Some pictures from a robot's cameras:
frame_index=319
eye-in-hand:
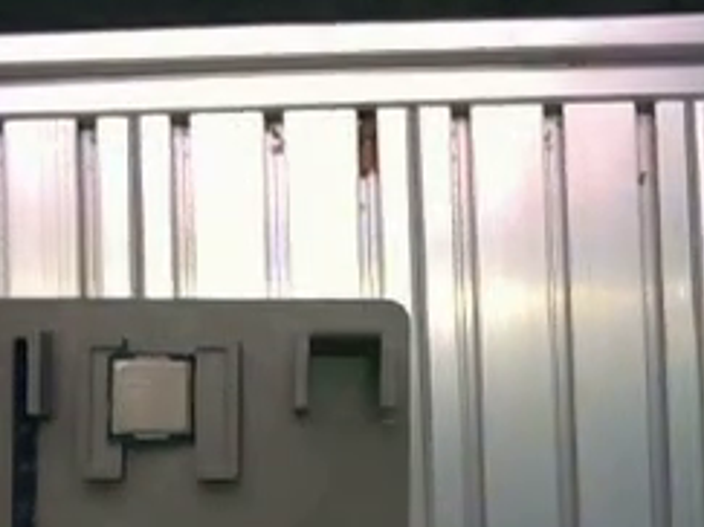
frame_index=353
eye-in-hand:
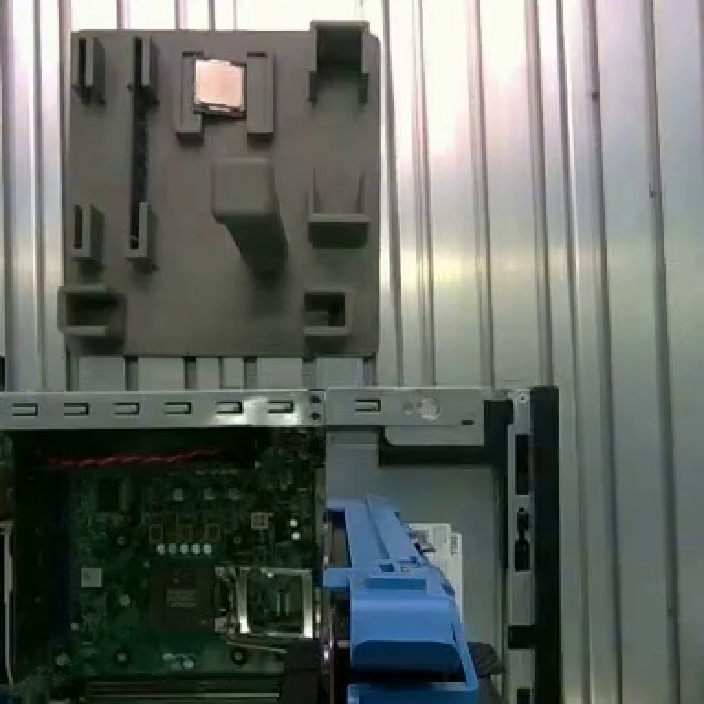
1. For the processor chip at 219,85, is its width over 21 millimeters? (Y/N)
Y
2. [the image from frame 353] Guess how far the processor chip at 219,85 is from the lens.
475 millimeters
